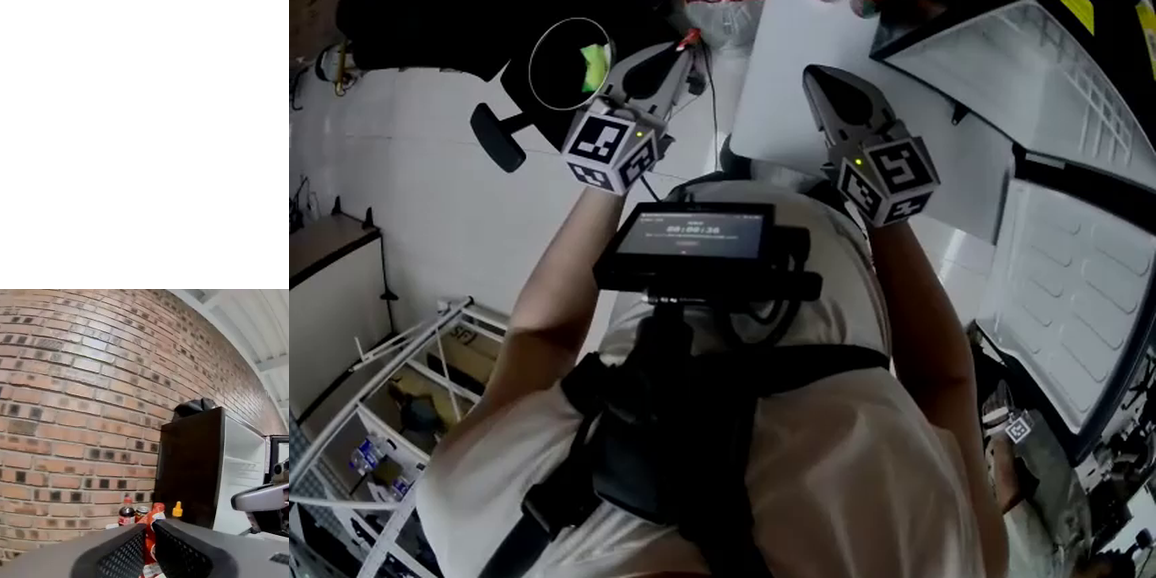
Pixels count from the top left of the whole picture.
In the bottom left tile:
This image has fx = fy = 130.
Is the spot at <134, 481> nearer than 20 cm to the camera or not? Answer: no
is the spot at <110, 433> closer than 40 cm to the camera Answer: no
Which of these is closer to the viewer: the spot at <77, 425> or the spot at <257, 497>? Answer: the spot at <257, 497>
Between the brick wall at <50, 393> and the spot at <84, 369>, what's closest to the camera? Answer: the brick wall at <50, 393>
distance camera the spot at <109, 383> Answer: 56.3 cm
i need the depth for the spot at <222, 384> Answer: 100.1 cm
